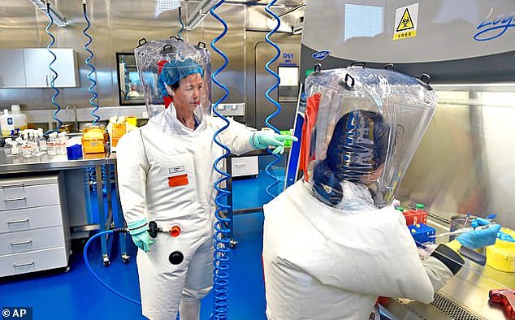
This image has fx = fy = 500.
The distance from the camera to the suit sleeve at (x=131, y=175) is 2.1 m.
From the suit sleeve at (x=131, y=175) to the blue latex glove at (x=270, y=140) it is 0.6 m.
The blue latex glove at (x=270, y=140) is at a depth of 2.1 m.
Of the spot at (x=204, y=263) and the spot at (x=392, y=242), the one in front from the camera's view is the spot at (x=392, y=242).
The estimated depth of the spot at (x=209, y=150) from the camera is 2.3 m.
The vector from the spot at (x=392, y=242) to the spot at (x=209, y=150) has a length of 1.1 m.
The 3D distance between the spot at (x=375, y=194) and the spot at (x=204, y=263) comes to 1.0 m.
